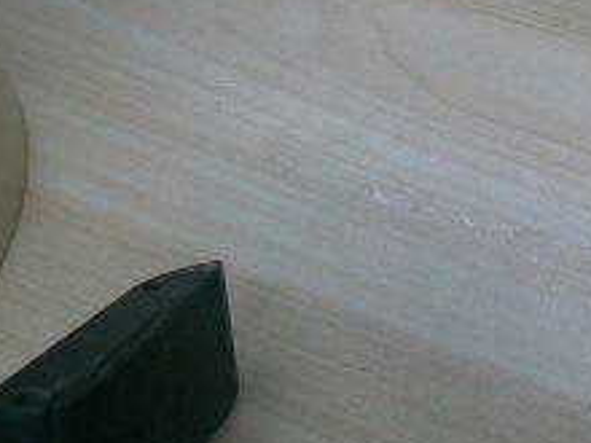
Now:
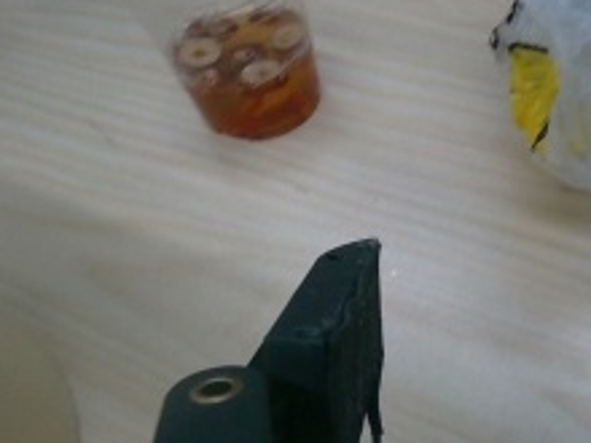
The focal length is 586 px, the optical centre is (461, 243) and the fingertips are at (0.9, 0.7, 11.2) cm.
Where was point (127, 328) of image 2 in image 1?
[91, 26]
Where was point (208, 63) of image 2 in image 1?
out of view
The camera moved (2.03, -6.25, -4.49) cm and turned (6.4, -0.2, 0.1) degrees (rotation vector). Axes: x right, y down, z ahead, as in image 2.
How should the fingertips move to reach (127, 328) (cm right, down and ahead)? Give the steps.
Same point in image 1: (91, 26)
Lens distortion: small
Without the rotation = (91, 26) rotated by (-6.4, 0.2, -0.1) degrees = (106, 99)
Shift in y = 99 − 328 = -229 px
Pixels from centre = 99 − 243 = -144 px
Depth = (focal length × move down − pixels from centre × move ahead) / shift = (586 × (-6.25) − (-144) × (-4.49)) / (-229) = (-3662.5 − 646.56) / (-229) = -4309.06 / (-229) = 18.8 cm
Right of the camera = (x − centre x) × depth / focal length = (127 − 461) × 18.8 / 586 = -10.7 cm
Down from the camera = (y − centre y) × depth / focal length = (328 − 243) × 18.8 / 586 = 2.7 cm
Offset = (right, down, depth) − fingertips = (-10.7, 2.7, 18.8) − (0.9, 0.7, 11.2) = (-11.6, 2.0, 7.6) cm
Between the fingers? no
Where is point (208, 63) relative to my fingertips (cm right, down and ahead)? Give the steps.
Same point in image 1: out of view, so can't triangulate
Depth by eye ≈ 19.6 cm
Right of the camera = (x − centre x) × depth / focal length = (208 − 461) × 19.6 / 586 = -8.5 cm
Down from the camera = (y − centre y) × depth / focal length = (63 − 243) × 19.6 / 586 = -6.0 cm
Offset = (right, down, depth) − fingertips = (-8.5, -6.0, 19.6) − (0.9, 0.7, 11.2) = (-9.4, -6.7, 8.4) cm
Between the fingers? no
